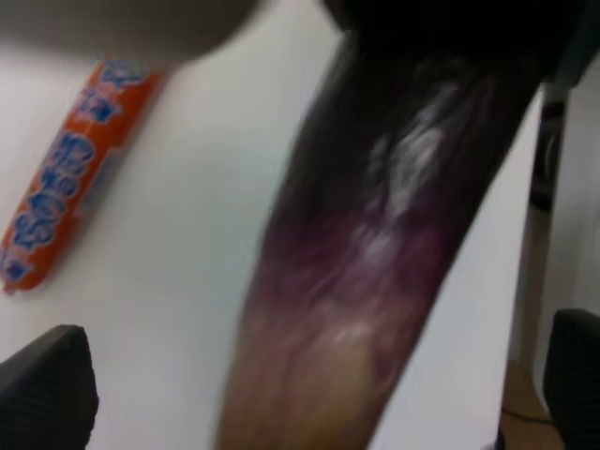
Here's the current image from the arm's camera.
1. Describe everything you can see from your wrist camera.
A long, glossy, dark purple item that looks like an eggplant runs down the middle of the view, close to the camera and out of focus. To its left is an orange-red stick with blue and white printing, lying on a pale surface. Dark gripper tips show at the lower left and right edges, and a blurry grey shape covers part of the top left.
2. i need the depth for the spot at pixel (x=157, y=307)
Answer in centimetres. Reply in plain English.
Roughly 30.4 cm.
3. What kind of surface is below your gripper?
It is a plain, pale surface, white to light grey.
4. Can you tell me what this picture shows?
It shows a blurry close-up of a long, dark purple eggplant that fades to a paler brownish end, with an orange-red printed stick to its left on a pale surface.
5. Find the depth of the red printed sausage stick at (x=66, y=201). Answer in centimetres. Reply in plain English.
Roughly 27.3 cm from the viewpoint.
6. Distance from camera: which is greater, the spot at pixel (x=540, y=428) or the spot at pixel (x=531, y=261)? Reply in plain English.
The spot at pixel (x=540, y=428).
